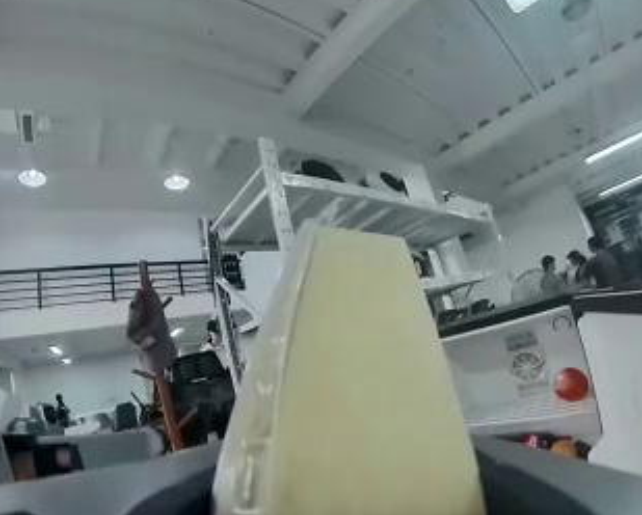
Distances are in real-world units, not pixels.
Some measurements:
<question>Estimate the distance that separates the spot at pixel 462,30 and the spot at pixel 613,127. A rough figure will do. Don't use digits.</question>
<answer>three hundred seven centimetres</answer>
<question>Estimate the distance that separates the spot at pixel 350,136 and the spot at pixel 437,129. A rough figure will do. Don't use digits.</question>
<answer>one hundred two centimetres</answer>
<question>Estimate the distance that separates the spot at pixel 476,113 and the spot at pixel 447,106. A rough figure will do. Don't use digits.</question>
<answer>thirty-seven centimetres</answer>
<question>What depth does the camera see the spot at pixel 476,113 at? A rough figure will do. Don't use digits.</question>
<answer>two hundred fifty-eight centimetres</answer>
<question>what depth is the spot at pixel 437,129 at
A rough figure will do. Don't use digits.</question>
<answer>two hundred seventy-seven centimetres</answer>
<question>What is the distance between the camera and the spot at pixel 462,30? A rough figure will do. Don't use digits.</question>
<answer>one hundred sixty-seven centimetres</answer>
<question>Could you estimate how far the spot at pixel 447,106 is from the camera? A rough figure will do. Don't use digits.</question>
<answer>two hundred forty-six centimetres</answer>
